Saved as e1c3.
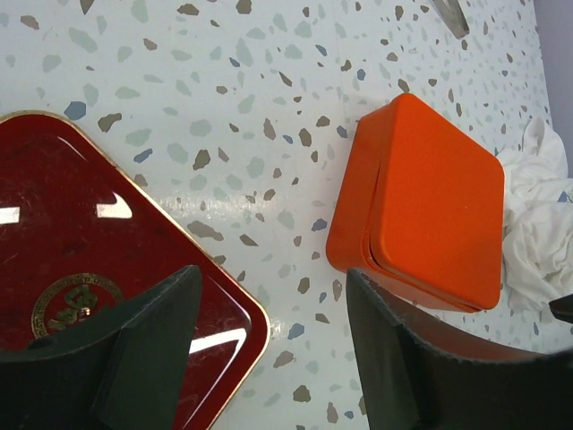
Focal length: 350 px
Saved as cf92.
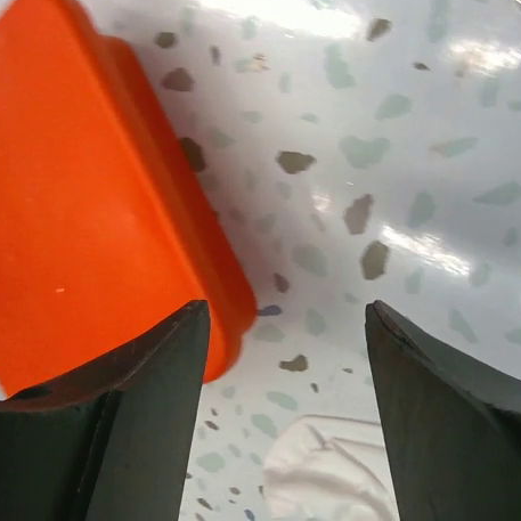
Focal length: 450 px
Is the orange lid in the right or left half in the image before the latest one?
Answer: right
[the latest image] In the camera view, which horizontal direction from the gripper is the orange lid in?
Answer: left
